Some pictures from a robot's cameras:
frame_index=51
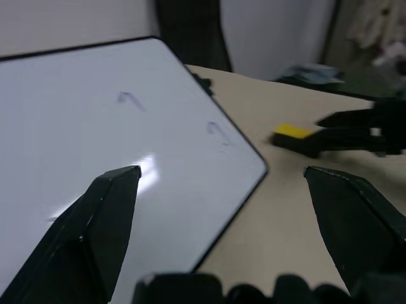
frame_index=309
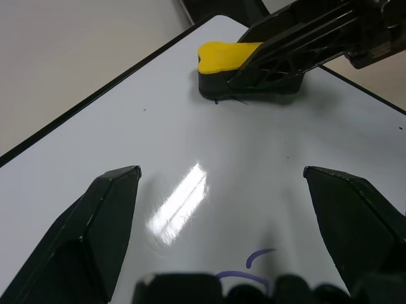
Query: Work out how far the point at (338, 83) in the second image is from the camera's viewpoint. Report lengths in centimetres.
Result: 20.5
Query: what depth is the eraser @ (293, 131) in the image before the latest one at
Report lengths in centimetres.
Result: 32.9
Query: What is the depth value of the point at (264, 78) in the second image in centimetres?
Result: 14.1
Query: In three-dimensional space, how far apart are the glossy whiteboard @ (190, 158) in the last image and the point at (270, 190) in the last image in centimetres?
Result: 4.8
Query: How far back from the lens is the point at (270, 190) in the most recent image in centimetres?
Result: 14.0
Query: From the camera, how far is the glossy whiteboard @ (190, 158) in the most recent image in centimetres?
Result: 14.3
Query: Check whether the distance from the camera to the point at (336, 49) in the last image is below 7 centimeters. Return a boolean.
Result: False
